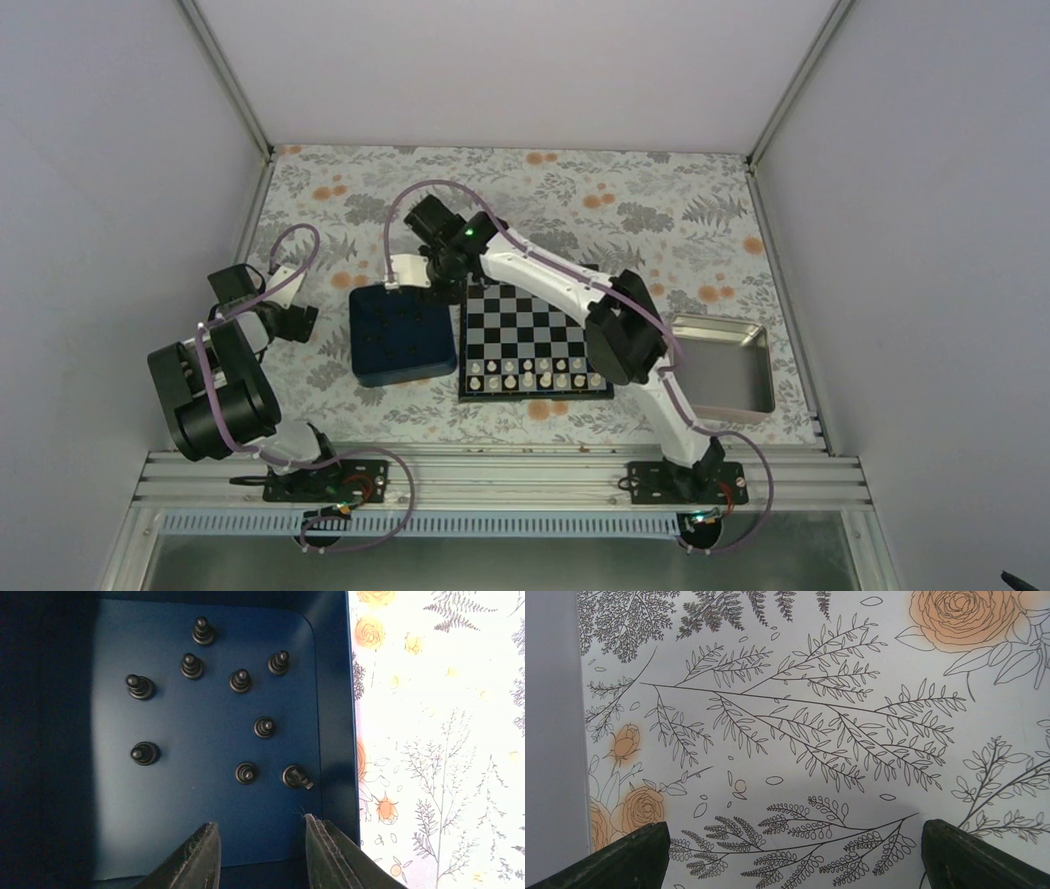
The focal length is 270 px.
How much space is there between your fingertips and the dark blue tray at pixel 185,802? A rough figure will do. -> Roughly 10 cm
